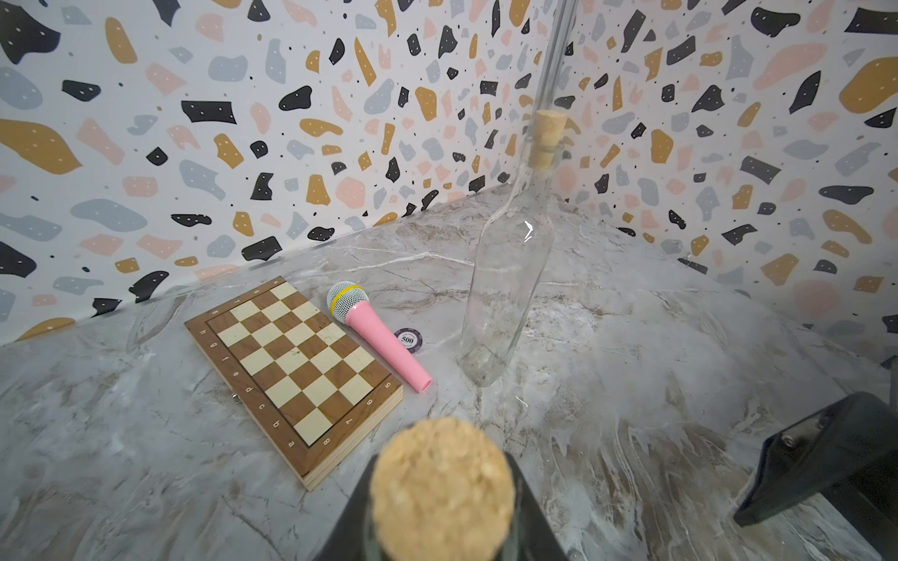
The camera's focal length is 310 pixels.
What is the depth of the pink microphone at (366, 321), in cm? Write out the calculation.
Physical size: about 17.0 cm
Opposite edges: (332, 287), (429, 384)
Size in the image = sqrt((429 - 332)^2 + (384 - 287)^2) = 137 px
Distance = focal length * physical size / size in the image = 310 * 17.0 / 137 = 38.5 cm
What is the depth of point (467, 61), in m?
0.578
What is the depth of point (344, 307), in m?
0.392
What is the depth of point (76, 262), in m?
0.376
